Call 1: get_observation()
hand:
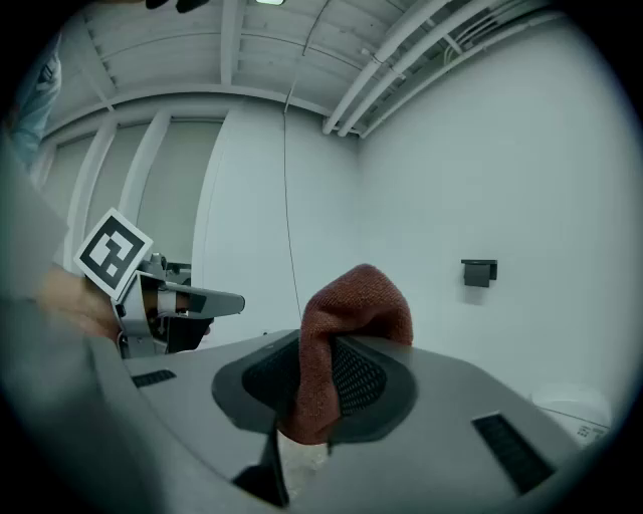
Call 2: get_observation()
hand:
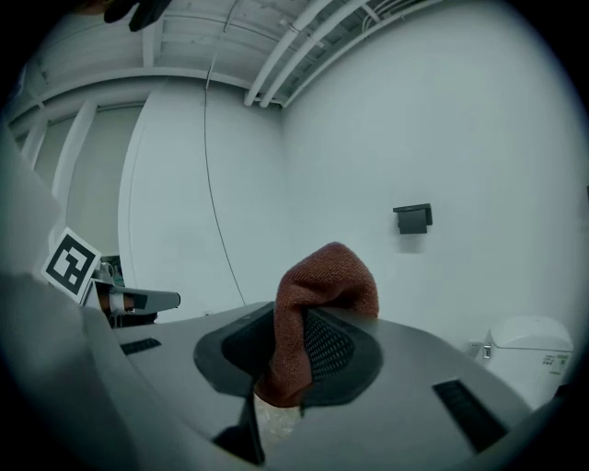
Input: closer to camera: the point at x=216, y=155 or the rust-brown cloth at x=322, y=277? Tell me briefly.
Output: The rust-brown cloth at x=322, y=277, it seems.
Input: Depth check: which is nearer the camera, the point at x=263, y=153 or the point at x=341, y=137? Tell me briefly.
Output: Closer: the point at x=341, y=137
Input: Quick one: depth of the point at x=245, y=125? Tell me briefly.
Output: Depth: 122.8 cm.
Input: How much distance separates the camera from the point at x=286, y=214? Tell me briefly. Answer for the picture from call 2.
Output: 146.2 cm from the camera.
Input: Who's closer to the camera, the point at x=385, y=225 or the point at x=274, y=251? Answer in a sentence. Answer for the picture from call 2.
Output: The point at x=385, y=225 is closer.
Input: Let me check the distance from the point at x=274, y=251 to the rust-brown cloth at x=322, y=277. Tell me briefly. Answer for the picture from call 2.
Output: Looks like 129.1 cm.
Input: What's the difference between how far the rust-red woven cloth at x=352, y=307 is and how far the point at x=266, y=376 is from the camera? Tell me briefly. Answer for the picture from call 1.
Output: Roughly 2.8 cm farther from the camera.
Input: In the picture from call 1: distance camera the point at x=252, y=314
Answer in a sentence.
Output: It's about 119.1 cm away.
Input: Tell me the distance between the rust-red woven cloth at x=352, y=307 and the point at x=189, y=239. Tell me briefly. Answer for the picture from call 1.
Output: roughly 161.3 cm
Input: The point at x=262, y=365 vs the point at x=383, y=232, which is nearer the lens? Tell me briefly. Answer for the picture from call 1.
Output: Looks like the point at x=262, y=365.
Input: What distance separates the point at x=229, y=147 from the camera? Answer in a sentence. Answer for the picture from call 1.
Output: That's 112.5 cm.
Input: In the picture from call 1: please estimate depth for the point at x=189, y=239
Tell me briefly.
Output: About 113.2 cm.
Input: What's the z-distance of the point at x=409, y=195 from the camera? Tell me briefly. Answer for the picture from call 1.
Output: 104.8 cm from the camera.
